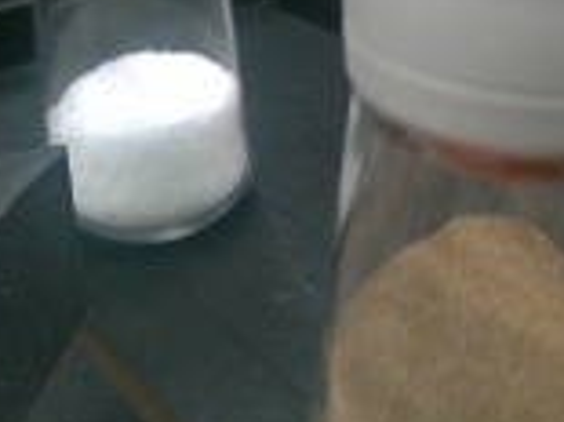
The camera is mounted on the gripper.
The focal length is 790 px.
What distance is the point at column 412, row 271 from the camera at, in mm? Close to 131 millimetres.
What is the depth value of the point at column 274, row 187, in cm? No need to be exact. It's roughly 29 centimetres from the lens.
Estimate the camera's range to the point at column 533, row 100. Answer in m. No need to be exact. The point at column 533, row 100 sits about 0.10 metres away.
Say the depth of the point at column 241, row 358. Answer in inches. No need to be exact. It's about 9 inches away.
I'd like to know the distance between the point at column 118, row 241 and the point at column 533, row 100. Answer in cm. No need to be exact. About 19 centimetres.
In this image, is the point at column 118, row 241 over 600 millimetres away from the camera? nope
